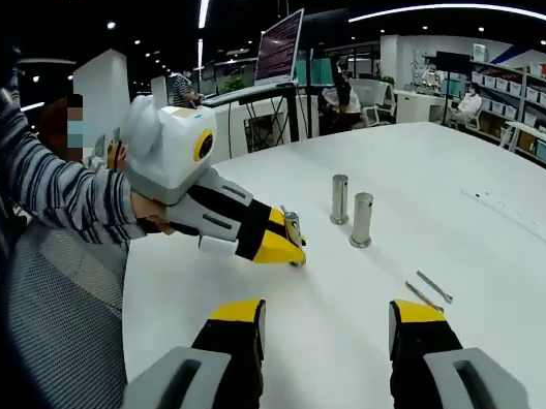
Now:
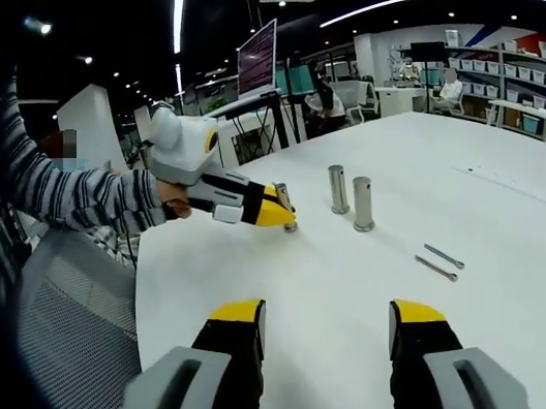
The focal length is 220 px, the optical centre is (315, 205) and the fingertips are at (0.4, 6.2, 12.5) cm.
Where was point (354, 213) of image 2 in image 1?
[352, 227]
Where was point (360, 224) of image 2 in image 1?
[356, 239]
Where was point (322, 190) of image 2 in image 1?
[322, 196]
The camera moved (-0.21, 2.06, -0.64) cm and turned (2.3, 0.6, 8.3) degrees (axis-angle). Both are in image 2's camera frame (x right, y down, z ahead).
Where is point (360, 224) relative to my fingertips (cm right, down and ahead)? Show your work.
Same point in image 1: (356, 239)
Lens distortion: small
With the camera's turn undone = (356, 239) rotated by (-2.3, -0.6, -8.3) degrees = (359, 242)
Shift in y = 242 − 224 = 18 px
Pixels from centre = 242 − 205 = 37 px
Depth = (focal length × move down − pixels from centre × move ahead) ÷ shift = (220 × 2.06 − 37 × (-0.64)) ÷ 18 = (453.2 − (-23.68)) ÷ 18 = 476.88 ÷ 18 = 26.5 cm
Right of the camera = (x − centre x) × depth ÷ focal length = (360 − 315) × 26.5 ÷ 220 = 5.4 cm
Down from the camera = (y − centre y) × depth ÷ focal length = (224 − 205) × 26.5 ÷ 220 = 2.3 cm
From the fingertips = (right, down, depth) − fingertips = (5.4, 2.3, 26.5) − (0.4, 6.2, 12.5) = (5.0, -3.9, 14.0) cm
Between the fingers? no
